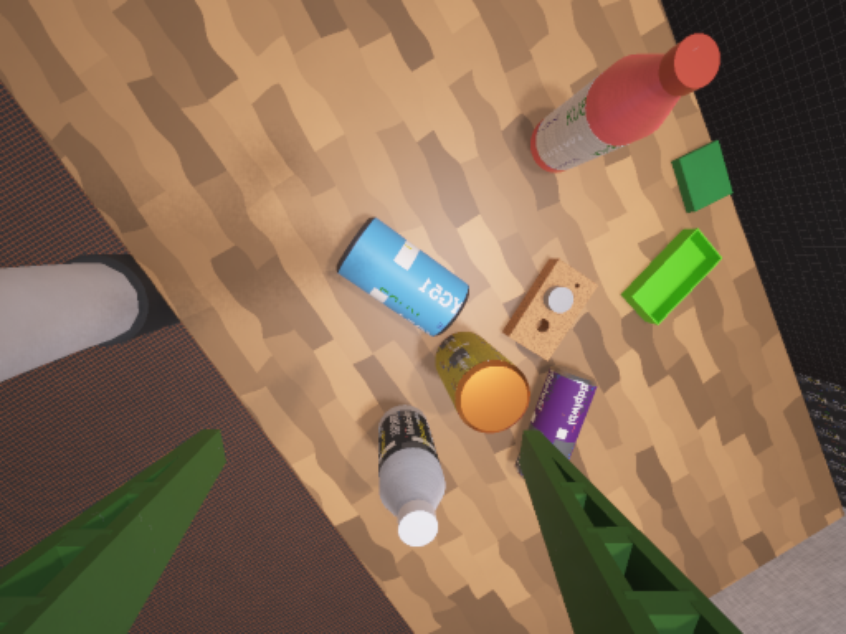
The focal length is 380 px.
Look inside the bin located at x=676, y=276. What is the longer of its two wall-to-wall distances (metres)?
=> 0.101
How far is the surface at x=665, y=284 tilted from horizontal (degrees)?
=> 1
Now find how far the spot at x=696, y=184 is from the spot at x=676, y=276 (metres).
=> 0.104
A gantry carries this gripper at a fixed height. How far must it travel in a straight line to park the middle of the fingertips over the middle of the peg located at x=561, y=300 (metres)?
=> 0.193
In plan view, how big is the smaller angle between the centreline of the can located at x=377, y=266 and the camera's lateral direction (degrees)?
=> 35
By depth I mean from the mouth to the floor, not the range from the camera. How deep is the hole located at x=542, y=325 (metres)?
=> 0.021
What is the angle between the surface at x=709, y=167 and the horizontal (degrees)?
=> 0
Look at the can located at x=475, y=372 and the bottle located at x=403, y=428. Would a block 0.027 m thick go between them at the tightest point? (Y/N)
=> Y
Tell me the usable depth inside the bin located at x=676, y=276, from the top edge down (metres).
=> 0.020
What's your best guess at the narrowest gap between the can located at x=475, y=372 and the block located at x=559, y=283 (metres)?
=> 0.021
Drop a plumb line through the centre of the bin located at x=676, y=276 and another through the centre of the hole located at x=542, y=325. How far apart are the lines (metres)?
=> 0.166
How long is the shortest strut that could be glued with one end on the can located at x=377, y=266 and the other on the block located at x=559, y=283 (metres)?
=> 0.070
